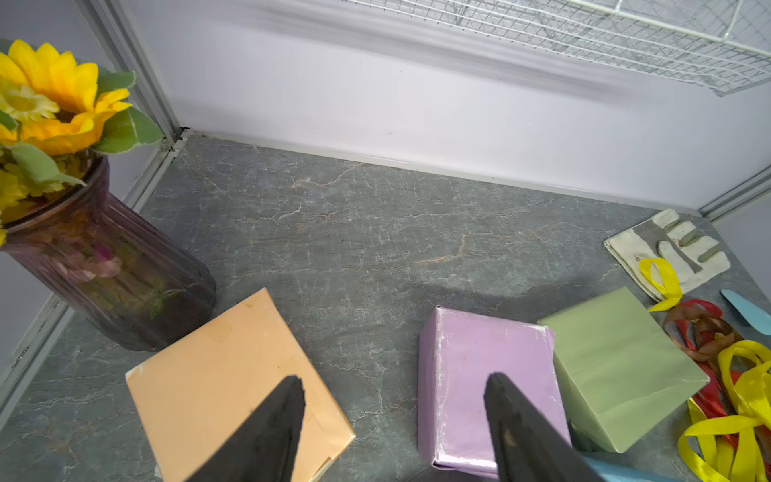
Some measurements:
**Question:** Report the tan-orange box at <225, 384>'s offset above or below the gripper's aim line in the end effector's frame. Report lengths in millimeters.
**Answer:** 134 millimeters down.

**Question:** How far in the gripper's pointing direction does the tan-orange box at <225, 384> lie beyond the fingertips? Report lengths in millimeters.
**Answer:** Approx. 101 millimeters.

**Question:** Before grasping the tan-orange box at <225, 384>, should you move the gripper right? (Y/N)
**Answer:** N.

